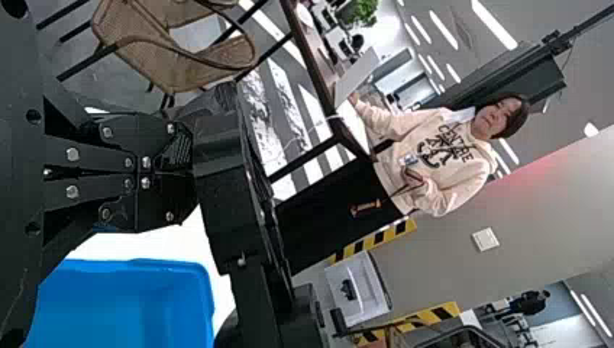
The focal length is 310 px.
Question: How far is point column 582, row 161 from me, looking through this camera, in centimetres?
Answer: 184.4 cm

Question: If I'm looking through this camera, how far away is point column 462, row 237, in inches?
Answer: 82.5 in

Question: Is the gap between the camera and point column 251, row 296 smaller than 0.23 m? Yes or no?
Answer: Yes

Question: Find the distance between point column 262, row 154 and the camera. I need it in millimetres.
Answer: 2638 mm

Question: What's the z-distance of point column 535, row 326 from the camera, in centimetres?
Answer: 612.4 cm

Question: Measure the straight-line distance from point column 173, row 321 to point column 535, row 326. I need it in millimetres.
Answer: 7876 mm

